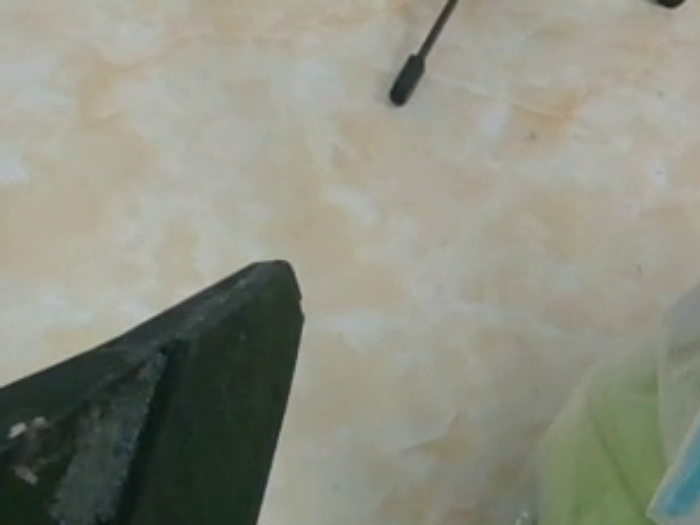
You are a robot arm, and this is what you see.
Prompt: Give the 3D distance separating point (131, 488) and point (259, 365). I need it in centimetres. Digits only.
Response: 3.7

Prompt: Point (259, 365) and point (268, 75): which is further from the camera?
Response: point (268, 75)

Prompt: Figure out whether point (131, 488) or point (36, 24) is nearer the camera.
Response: point (131, 488)

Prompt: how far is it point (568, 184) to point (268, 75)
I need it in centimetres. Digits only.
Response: 14.3

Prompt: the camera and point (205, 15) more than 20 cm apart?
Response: yes

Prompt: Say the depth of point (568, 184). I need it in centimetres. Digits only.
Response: 45.6

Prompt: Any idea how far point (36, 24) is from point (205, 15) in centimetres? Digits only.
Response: 6.9

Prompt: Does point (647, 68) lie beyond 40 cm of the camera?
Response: yes

